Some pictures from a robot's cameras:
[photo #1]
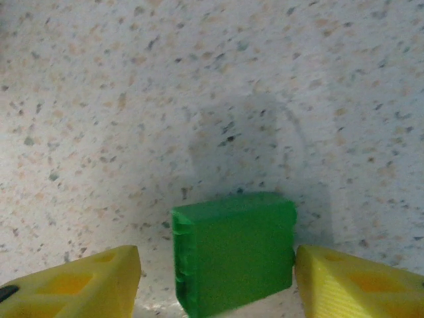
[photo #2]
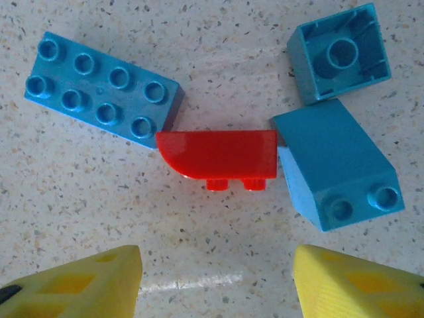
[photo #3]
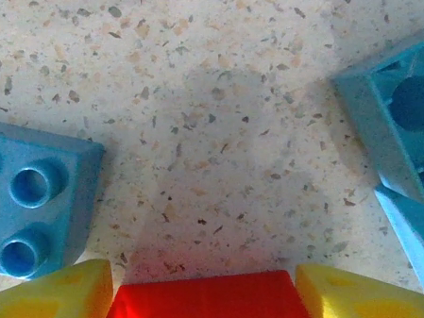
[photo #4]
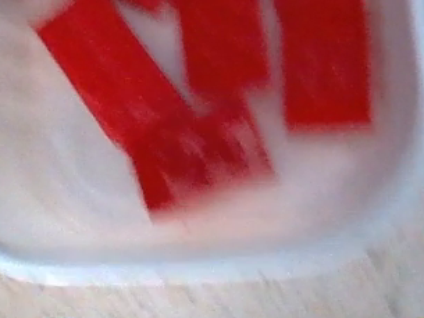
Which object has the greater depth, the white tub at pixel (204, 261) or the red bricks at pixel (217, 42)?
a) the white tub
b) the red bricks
b)
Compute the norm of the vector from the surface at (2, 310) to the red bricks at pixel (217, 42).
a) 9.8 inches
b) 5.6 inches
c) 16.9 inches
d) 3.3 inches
b)
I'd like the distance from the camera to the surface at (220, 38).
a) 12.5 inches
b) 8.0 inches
b)
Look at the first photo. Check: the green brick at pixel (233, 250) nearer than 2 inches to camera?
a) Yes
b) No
b)
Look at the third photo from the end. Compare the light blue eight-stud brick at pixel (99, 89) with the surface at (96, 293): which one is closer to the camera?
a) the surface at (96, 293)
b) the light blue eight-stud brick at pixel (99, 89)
a)
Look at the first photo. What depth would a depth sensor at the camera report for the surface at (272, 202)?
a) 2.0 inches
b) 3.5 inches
b)
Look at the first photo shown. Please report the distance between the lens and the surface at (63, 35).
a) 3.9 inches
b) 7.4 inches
a)
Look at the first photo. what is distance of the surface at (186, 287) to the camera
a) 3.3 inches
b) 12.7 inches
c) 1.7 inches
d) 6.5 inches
a)
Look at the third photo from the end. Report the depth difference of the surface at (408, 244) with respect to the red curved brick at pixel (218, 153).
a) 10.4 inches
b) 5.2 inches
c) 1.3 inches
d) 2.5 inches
c)
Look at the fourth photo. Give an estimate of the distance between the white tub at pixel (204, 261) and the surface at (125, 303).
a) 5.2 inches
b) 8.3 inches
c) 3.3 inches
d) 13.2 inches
c)
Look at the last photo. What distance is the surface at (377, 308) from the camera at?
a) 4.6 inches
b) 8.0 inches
b)
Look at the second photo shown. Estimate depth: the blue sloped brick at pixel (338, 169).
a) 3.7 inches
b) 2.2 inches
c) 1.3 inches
a)
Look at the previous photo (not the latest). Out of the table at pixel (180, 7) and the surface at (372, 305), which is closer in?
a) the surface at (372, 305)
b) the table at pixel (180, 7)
a)
